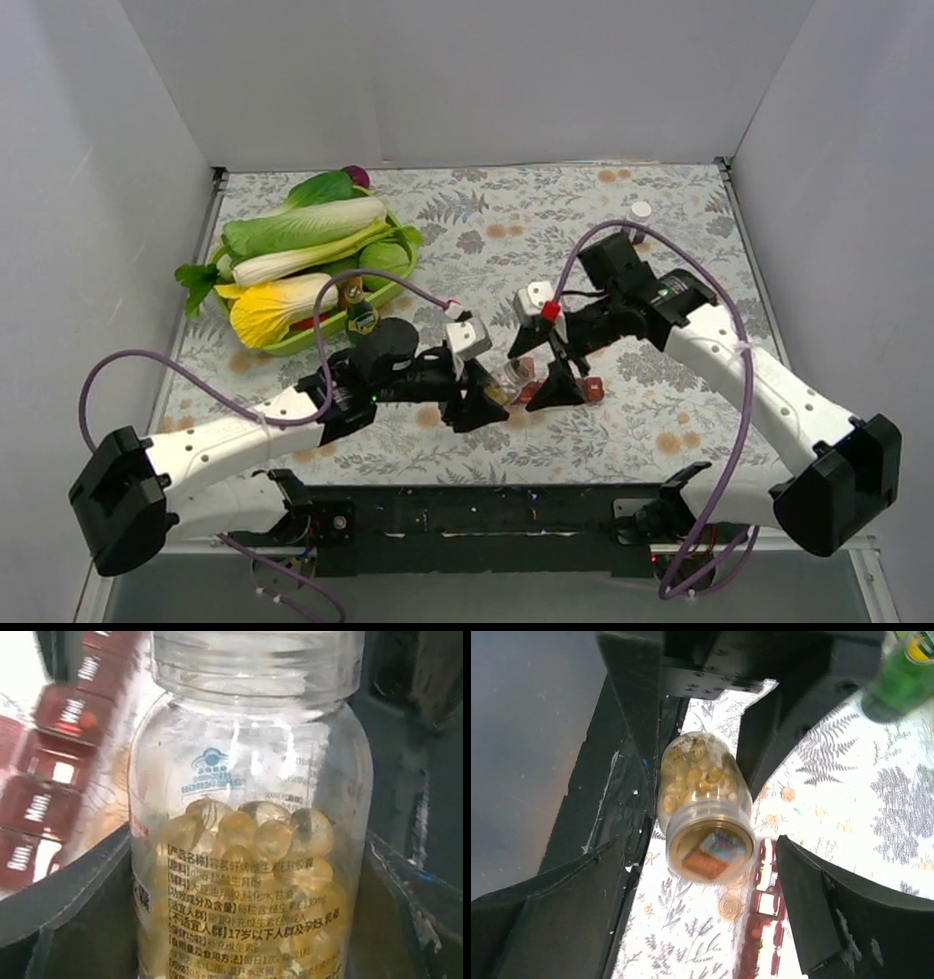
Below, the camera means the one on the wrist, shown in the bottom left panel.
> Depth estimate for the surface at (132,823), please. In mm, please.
108 mm.
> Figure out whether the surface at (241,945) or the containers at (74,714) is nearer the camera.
The surface at (241,945).
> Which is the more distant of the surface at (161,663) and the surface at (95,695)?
The surface at (95,695).
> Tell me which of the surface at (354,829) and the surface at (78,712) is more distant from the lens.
The surface at (78,712).
